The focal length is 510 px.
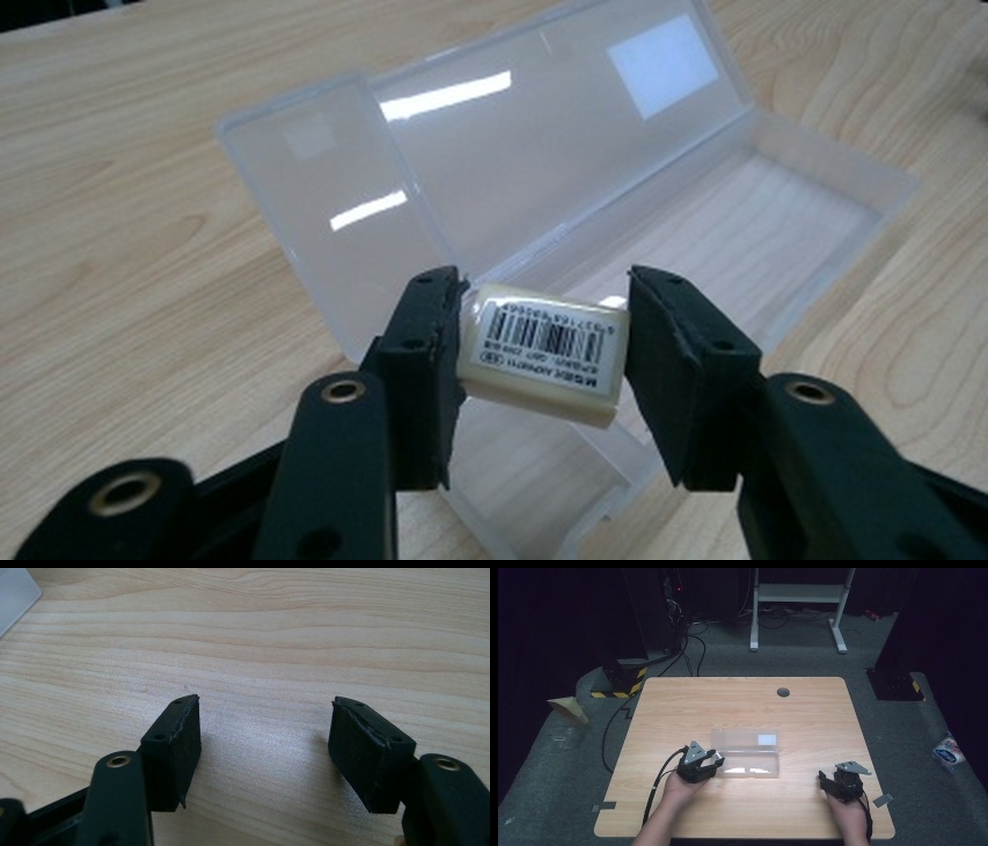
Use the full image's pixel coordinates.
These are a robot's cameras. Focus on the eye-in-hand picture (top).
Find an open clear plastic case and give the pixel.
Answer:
(654,222)

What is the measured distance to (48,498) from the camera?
135mm

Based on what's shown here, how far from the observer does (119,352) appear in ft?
0.538

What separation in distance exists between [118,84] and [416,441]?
304 mm

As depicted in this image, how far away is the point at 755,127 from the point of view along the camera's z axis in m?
0.238

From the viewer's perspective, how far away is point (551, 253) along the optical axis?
0.575 ft

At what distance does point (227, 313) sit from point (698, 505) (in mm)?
161

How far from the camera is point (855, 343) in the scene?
170mm

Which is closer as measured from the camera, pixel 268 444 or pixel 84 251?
pixel 268 444

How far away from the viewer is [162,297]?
0.588 ft

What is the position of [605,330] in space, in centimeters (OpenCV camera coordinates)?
(1.9, 0.9, 8.8)

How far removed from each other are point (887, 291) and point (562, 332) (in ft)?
0.547

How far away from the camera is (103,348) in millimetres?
165

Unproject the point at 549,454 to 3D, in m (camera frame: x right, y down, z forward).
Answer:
(0.016, 0.050, 0.145)

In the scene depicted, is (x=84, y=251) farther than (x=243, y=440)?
Yes

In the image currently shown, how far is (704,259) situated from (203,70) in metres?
0.282

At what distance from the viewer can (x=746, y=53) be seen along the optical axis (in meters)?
0.308

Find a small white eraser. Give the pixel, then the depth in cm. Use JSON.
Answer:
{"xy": [541, 348], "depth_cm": 8.6}

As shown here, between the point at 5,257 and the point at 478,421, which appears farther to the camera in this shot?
the point at 5,257
